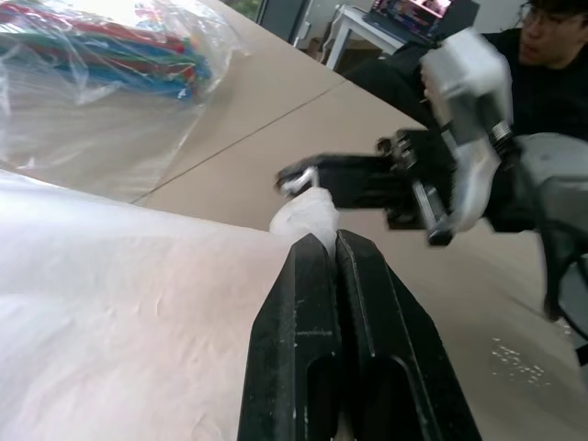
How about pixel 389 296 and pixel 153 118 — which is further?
pixel 153 118

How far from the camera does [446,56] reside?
16.5 cm

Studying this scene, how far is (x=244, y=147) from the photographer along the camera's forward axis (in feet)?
1.16

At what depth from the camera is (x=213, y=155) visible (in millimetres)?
327

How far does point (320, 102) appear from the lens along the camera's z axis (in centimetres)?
51.2

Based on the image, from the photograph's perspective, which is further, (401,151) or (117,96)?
(117,96)

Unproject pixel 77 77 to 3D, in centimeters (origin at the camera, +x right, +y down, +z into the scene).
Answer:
(-18.8, -12.6, 31.0)

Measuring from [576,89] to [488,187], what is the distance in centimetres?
96.9

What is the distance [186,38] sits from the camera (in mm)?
418

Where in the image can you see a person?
(542, 55)

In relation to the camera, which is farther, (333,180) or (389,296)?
(333,180)

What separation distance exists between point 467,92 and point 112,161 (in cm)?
24.8

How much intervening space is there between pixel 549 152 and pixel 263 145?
24.3cm

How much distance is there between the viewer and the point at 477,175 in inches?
6.85

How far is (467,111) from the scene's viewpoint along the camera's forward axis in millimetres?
161

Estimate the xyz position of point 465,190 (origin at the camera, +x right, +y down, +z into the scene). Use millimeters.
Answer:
(85, -16, 179)

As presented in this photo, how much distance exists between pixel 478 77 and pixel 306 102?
359 mm

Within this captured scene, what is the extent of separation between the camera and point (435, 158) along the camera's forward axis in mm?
196
